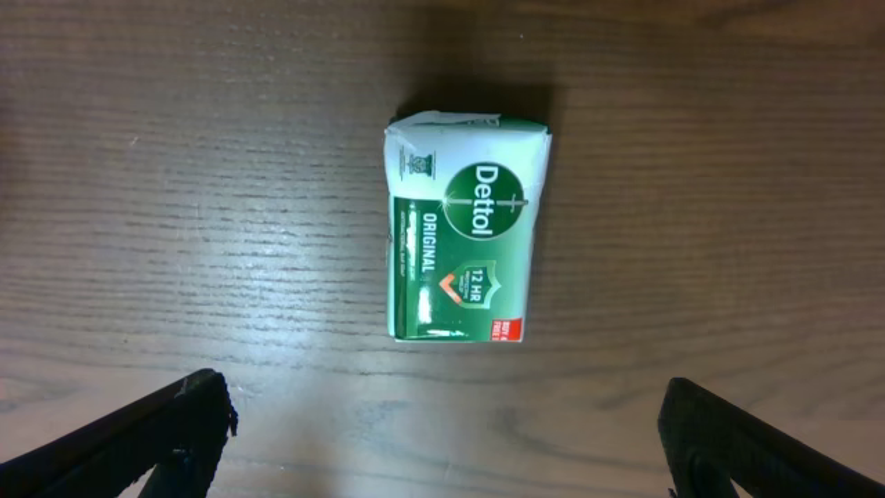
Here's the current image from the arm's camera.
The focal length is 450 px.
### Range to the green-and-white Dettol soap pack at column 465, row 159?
Around 14.9 cm.

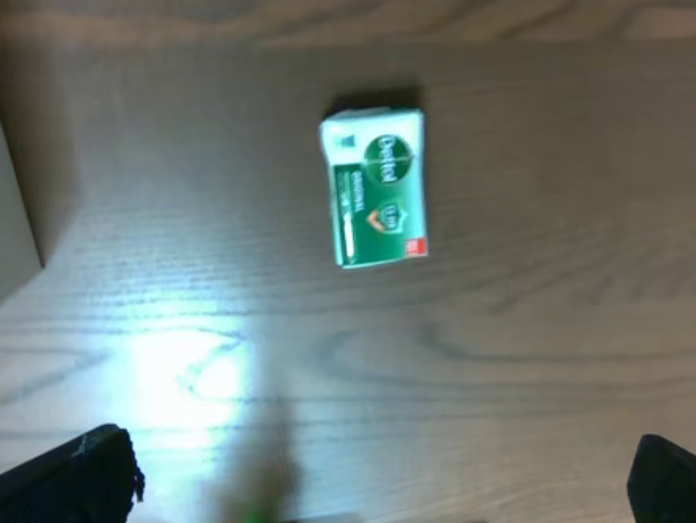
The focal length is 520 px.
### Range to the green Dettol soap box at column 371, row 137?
Around 28.4 cm.

